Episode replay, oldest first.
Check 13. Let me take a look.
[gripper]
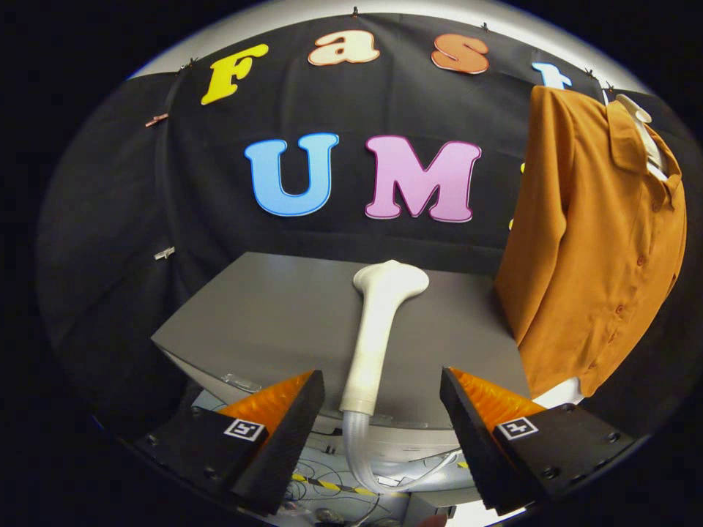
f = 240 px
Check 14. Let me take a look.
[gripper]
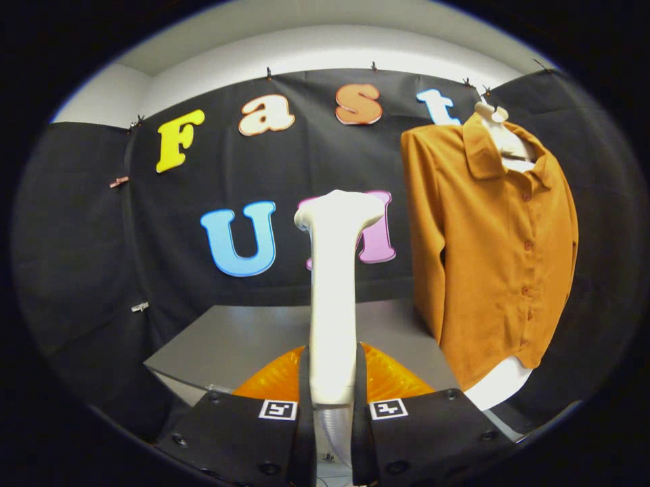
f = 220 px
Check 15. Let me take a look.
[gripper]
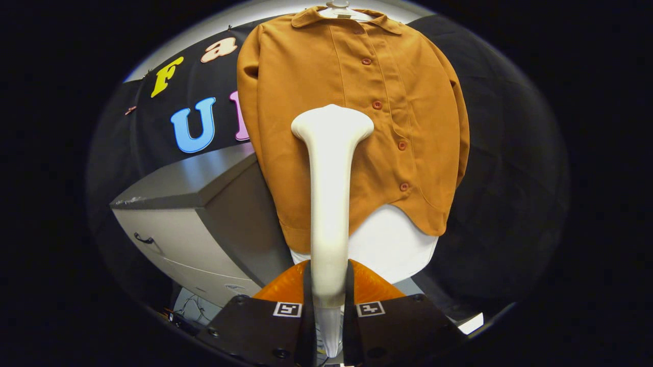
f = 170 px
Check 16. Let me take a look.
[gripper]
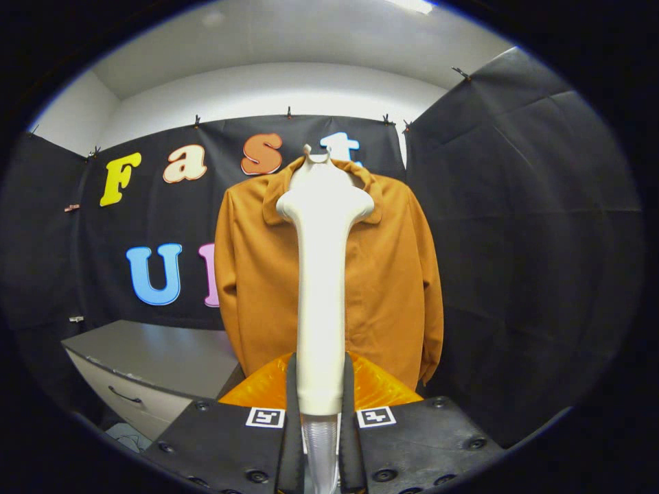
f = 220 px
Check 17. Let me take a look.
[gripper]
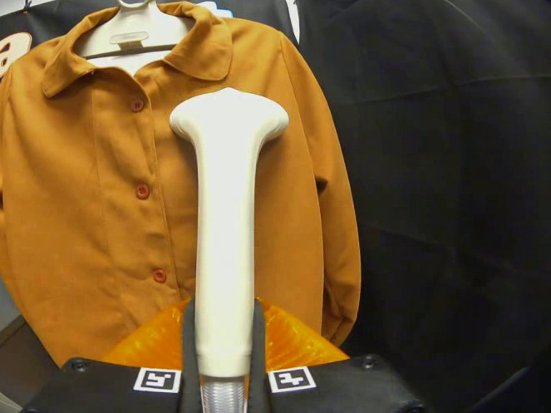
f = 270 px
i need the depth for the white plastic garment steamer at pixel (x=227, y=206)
Close to 13.4 centimeters.
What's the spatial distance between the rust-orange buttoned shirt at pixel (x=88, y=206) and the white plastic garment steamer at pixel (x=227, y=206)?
It comes to 18.0 centimeters.
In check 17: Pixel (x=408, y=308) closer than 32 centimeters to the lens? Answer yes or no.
No
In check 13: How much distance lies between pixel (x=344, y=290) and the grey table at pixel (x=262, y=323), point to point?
It's about 13.7 centimeters.
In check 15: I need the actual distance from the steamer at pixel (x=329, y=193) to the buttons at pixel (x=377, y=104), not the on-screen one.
About 19.0 centimeters, straight-line.
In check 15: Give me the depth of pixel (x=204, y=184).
Somewhere near 12.2 centimeters.
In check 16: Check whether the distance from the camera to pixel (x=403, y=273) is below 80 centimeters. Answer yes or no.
Yes
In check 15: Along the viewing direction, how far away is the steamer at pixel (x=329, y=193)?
13.5 centimeters or so.
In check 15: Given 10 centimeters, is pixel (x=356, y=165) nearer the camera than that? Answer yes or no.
No
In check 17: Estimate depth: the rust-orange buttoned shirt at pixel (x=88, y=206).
22.2 centimeters.
